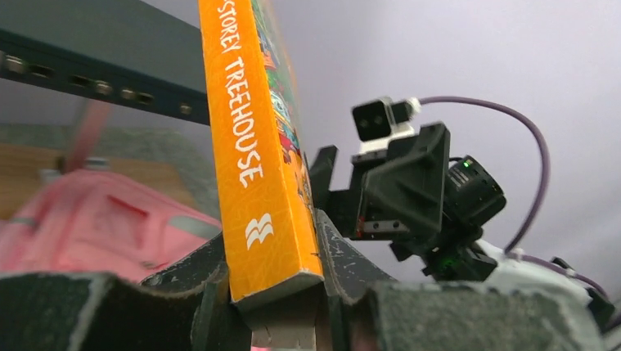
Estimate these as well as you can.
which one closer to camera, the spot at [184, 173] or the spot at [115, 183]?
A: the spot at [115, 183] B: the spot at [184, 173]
A
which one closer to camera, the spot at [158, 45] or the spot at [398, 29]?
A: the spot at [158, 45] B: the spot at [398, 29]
A
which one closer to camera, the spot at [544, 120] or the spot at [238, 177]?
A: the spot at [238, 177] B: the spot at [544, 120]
A
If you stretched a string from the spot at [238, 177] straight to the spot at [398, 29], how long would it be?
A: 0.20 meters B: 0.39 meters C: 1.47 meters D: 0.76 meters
D
